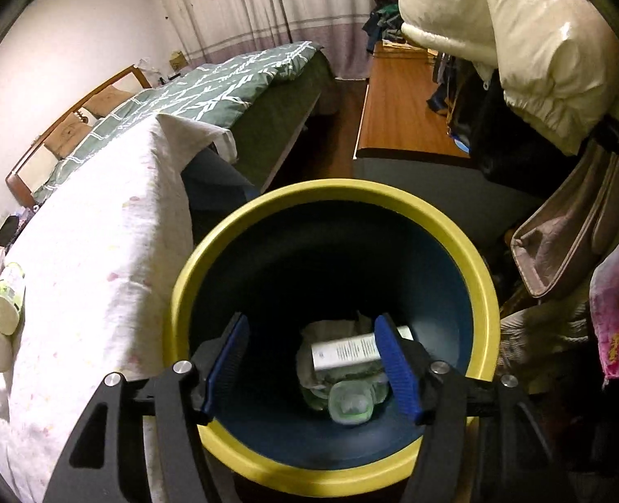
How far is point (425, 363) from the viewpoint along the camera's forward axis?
0.078 m

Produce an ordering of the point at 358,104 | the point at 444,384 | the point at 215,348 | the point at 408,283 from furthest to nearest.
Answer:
the point at 358,104 → the point at 408,283 → the point at 215,348 → the point at 444,384

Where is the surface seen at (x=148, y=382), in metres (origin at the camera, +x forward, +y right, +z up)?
(0.068, -0.059, -0.047)

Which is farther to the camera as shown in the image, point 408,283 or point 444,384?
point 408,283

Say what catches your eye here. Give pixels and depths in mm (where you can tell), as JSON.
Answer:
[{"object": "yellow-rimmed bin", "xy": [239, 224], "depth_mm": 216}, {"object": "white box", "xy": [346, 349]}, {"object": "clear plastic bottle", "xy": [351, 404]}]

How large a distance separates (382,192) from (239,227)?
128 millimetres

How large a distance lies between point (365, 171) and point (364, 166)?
0.41 inches

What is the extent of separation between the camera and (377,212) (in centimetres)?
21.3

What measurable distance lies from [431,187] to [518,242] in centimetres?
30.8

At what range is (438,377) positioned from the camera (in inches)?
2.67

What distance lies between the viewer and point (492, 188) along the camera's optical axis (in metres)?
0.413

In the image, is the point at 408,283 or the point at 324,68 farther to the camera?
the point at 324,68

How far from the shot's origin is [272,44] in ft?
6.739

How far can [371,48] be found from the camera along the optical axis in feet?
4.730

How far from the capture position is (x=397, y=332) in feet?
0.319

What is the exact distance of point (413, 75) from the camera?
725 millimetres

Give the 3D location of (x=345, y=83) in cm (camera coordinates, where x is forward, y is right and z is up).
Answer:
(227.2, 38.8, 181.9)

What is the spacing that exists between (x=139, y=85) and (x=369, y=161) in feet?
10.251
